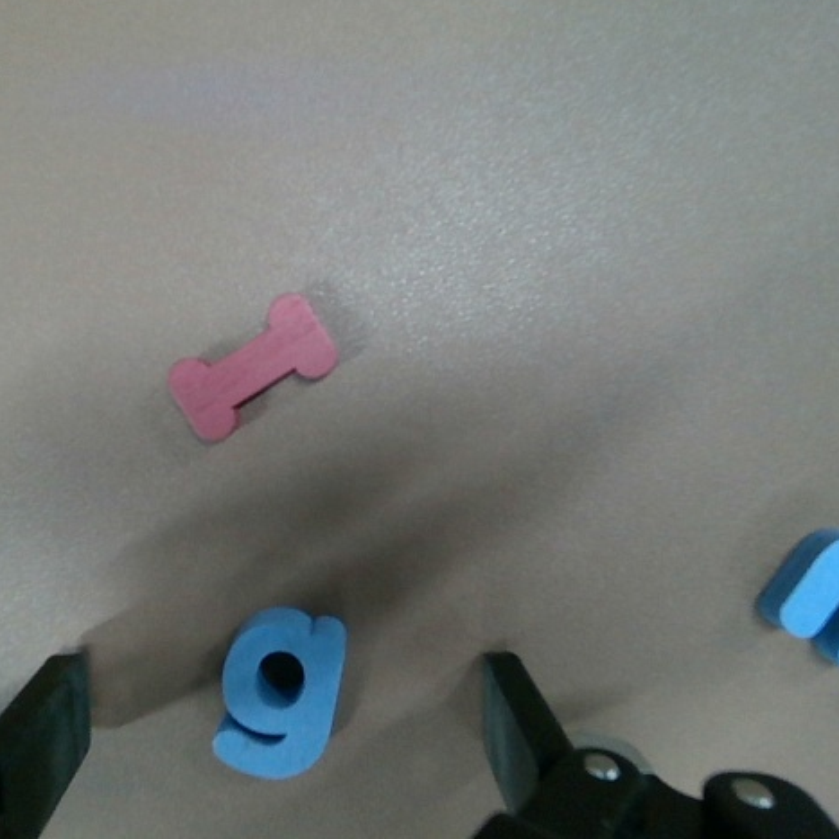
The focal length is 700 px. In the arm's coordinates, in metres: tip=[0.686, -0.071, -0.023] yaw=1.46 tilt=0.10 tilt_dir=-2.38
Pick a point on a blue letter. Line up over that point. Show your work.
Blue letter: pixel (284, 658)
Where the gripper would land: (285, 663)
Offset right in the picture ≈ 0.003 m
Offset up in the picture ≈ 0.008 m
Picture right, in the arm's axes = (cos(yaw), sin(yaw)) = (cos(1.46), sin(1.46)) = (0.111, 0.994)
Picture up, in the arm's axes = (-sin(yaw), cos(yaw)) = (-0.994, 0.111)
Move = offset right × picture right + offset up × picture up = 0.003 × (0.111, 0.994) + 0.008 × (-0.994, 0.111) = (-0.008, 0.004) m
Target = tip + move = (0.686, -0.071) + (-0.008, 0.004) = (0.678, -0.067) m
Distance to move = √((-0.008)² + 0.004²) = 0.009 m
Lined up to begin with (within 0.02 m)? 0.009 < 0.02, so yes
